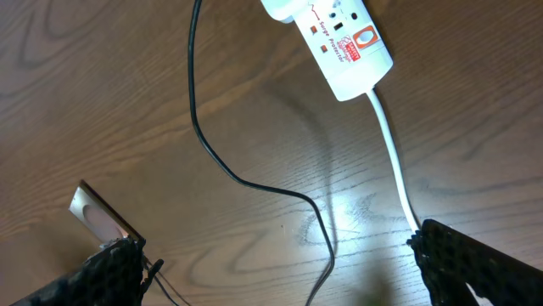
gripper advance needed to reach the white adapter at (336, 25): 237mm
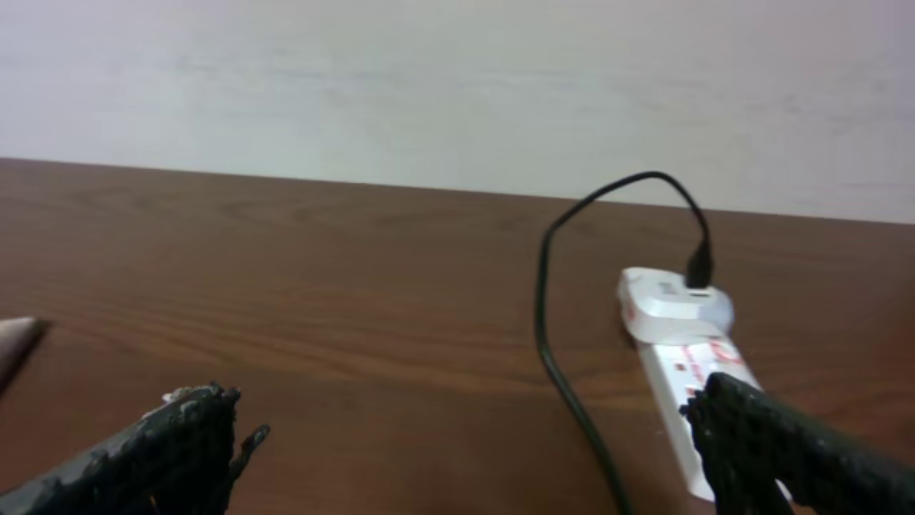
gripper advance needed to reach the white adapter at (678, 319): 207mm
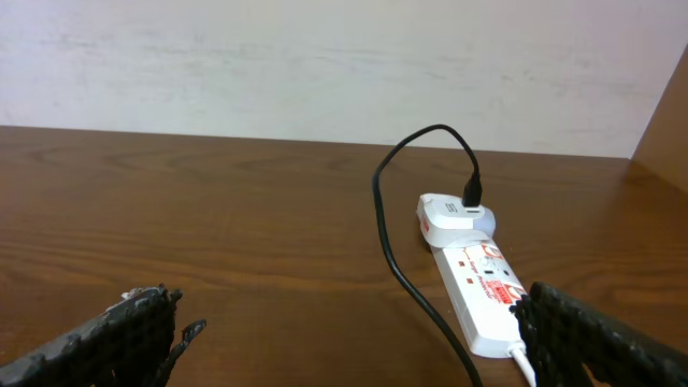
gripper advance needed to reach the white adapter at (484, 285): 177mm
